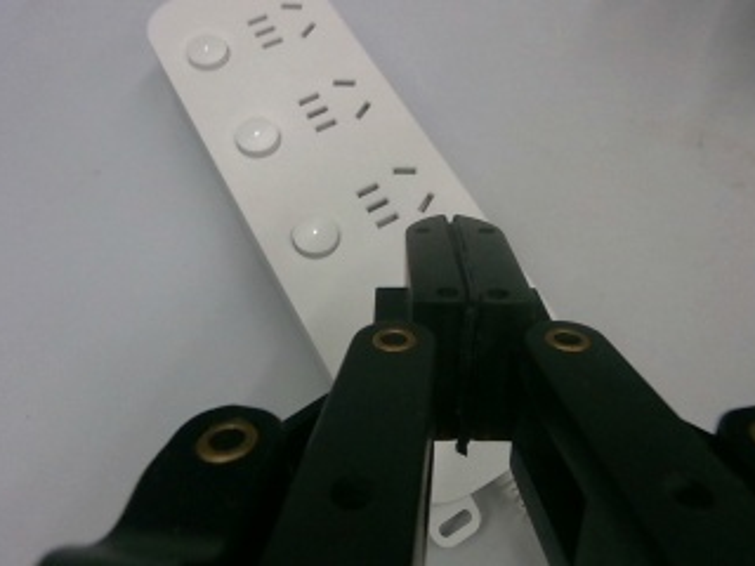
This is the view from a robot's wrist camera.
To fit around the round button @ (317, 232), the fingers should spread 1.4 centimetres.
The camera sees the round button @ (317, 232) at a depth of 15.9 centimetres.
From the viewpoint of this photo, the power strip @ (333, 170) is 16.9 centimetres away.
